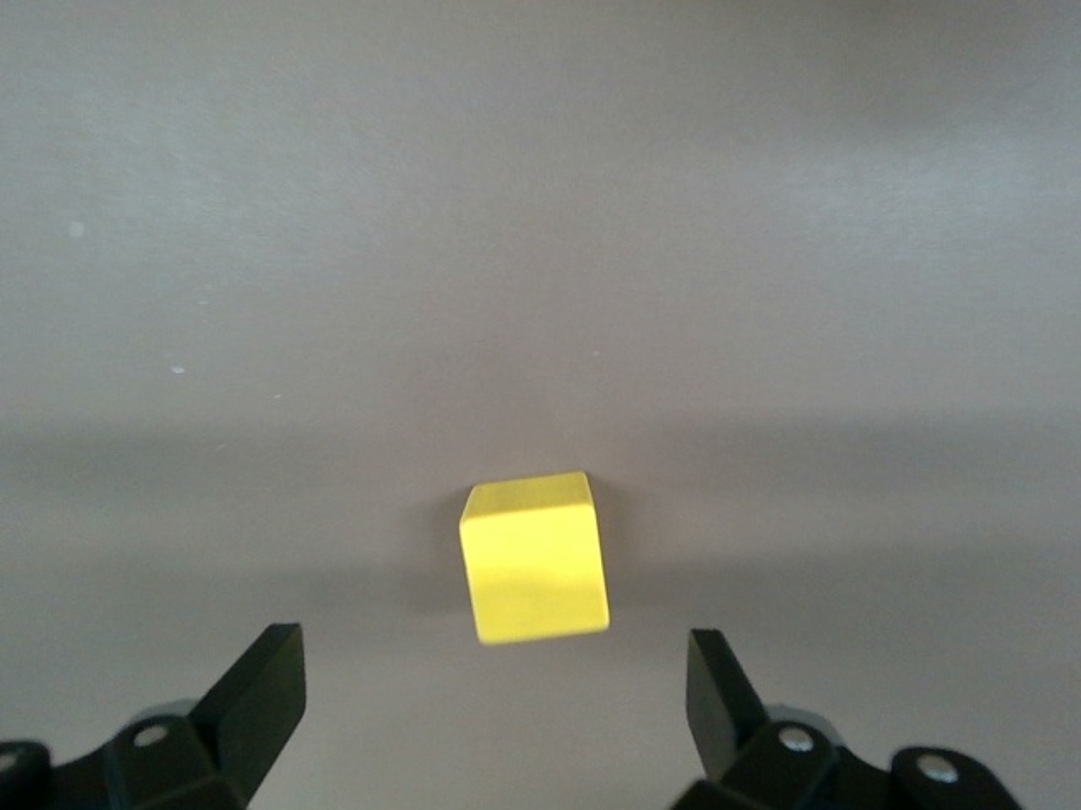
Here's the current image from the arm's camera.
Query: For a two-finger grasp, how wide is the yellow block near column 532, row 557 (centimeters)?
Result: The estimated width of the yellow block near column 532, row 557 is 5.1 centimeters.
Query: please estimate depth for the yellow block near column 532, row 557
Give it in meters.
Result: The z-distance from the camera to the yellow block near column 532, row 557 is 0.242 meters.
